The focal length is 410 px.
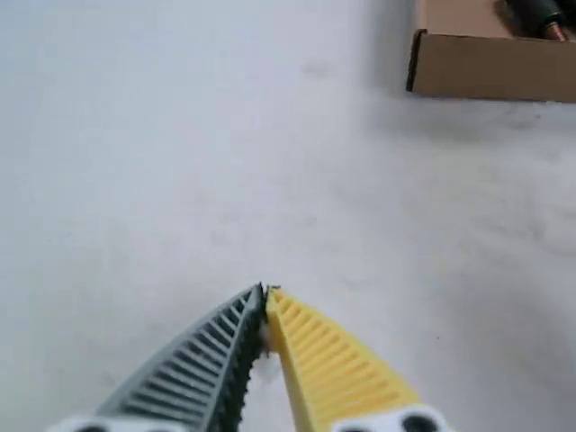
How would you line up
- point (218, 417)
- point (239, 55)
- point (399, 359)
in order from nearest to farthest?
point (218, 417) < point (399, 359) < point (239, 55)

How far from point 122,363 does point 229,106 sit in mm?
154

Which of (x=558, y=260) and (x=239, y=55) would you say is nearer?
(x=558, y=260)

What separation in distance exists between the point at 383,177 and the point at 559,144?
9.2cm

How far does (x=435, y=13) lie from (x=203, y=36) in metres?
0.15

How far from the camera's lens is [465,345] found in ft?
0.57

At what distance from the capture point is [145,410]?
80 millimetres

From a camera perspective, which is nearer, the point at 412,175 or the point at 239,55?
the point at 412,175

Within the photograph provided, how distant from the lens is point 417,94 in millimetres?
236

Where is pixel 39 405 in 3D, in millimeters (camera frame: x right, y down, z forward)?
(-114, 86, 186)

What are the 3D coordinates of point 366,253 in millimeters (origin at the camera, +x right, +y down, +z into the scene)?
(38, 17, 197)

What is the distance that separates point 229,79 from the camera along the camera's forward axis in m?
0.26

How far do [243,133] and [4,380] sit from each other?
0.17m

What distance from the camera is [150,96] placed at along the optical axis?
263 mm

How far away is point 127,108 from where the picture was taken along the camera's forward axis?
26.1cm

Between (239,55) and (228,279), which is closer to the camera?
(228,279)

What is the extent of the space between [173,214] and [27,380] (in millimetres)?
103

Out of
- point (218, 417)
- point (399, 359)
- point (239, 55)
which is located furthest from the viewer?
point (239, 55)

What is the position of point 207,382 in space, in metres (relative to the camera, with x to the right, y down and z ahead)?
(-0.018, 0.036, 0.090)

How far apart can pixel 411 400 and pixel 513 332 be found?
114mm

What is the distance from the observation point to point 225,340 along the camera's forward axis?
0.342 ft

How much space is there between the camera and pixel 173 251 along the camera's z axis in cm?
21.1

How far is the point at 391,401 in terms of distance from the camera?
0.09 m
